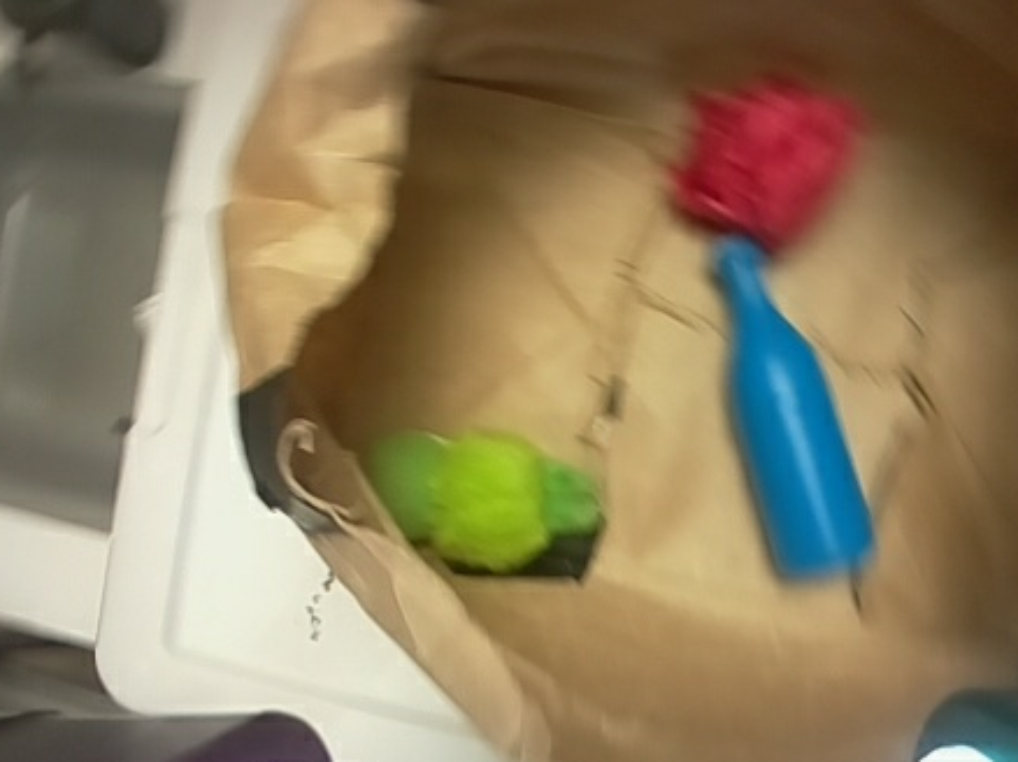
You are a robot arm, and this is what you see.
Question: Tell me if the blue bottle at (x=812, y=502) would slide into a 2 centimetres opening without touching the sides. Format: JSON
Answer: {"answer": false}

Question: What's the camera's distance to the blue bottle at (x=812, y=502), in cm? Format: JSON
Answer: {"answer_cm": 24.4}

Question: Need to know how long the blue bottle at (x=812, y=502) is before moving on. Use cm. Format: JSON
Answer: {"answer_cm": 11.4}

